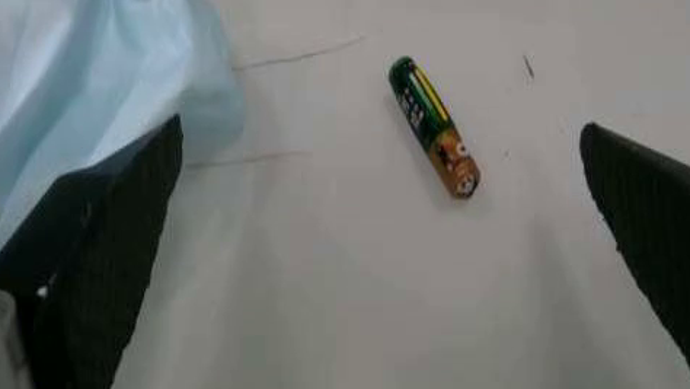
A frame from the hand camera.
Query: What's the distance between the light-blue mask at pixel (2, 111) and the small battery at pixel (435, 127)?
A. 11.7 centimetres
B. 39.0 centimetres
C. 21.4 centimetres
Result: A
Query: Farther one, the small battery at pixel (435, 127) or the light-blue mask at pixel (2, 111)?
A. the small battery
B. the light-blue mask
Result: A
Query: Measure the width of the small battery at pixel (435, 127) from the image.
Result: 1.2 centimetres
